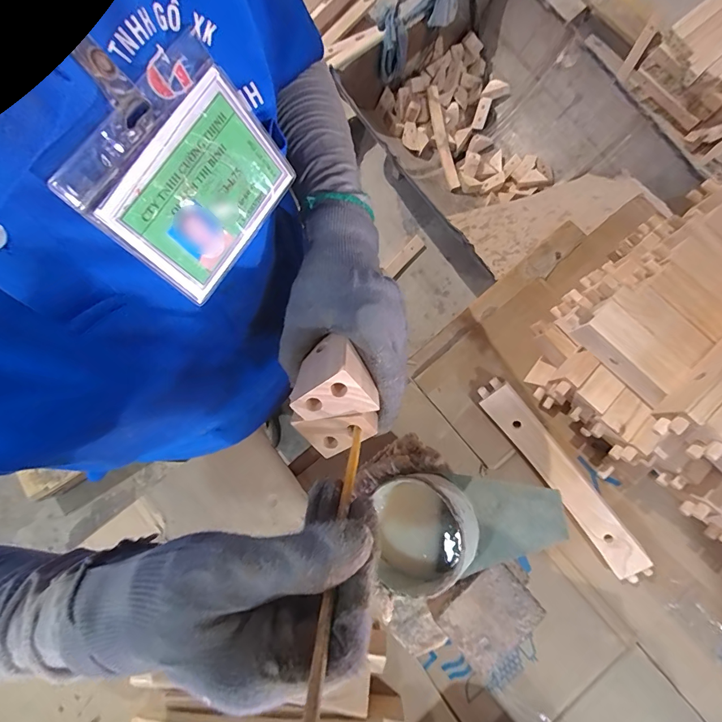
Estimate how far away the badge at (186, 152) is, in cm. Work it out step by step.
Edges: (70, 54), (273, 210)
Actual span ~ 13.1 cm
Span in pixels = sqrt((273 - 70)**2 + (210 - 54)**2) = 256 px
Focal length ~ 400 px
Distance = focal length * actual span / span in pixels = 400 * 13.1 / 256 = 20.5 cm
